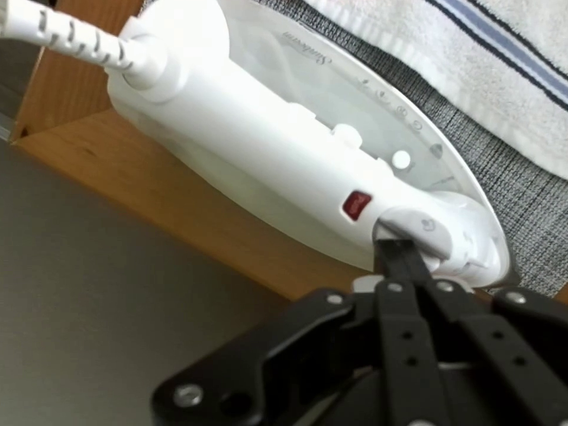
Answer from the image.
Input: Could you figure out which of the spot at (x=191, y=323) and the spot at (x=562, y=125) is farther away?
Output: The spot at (x=191, y=323)
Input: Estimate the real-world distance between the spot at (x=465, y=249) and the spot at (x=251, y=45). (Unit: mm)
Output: ~149 millimeters
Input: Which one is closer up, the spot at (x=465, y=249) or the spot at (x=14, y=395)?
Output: The spot at (x=465, y=249)
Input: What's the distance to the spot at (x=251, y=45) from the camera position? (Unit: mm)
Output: ~231 millimeters
